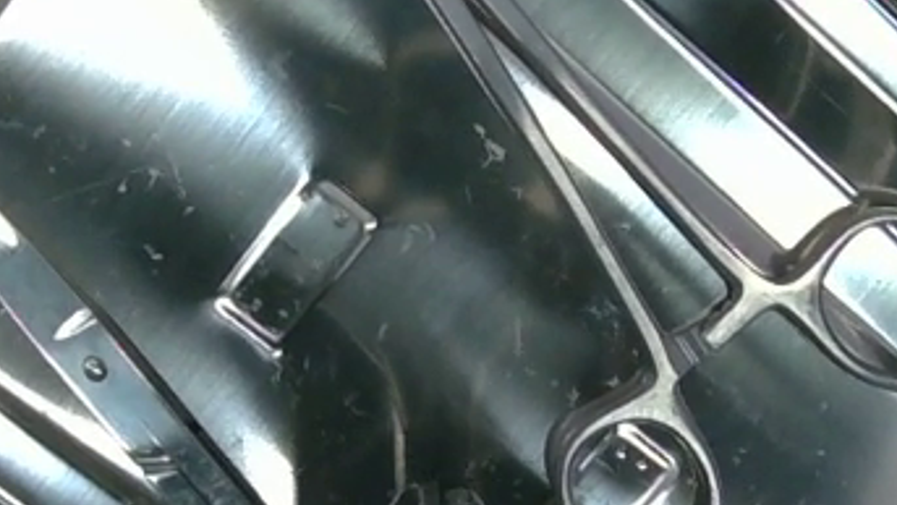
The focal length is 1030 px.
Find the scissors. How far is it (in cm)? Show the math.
Pixel: (71, 333)
Edge pixels: (64, 380), (115, 340)
Size in the image = sqrt((115 - 64)^2 + (380 - 340)^2) = 65 px
Physical size ≈ 1.0 cm
Depth = focal length * physical size / size in the image = 1030 * 1.0 / 65 = 15.8 cm
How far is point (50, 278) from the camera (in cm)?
15.0
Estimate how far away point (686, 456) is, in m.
0.16
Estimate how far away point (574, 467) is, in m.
0.16
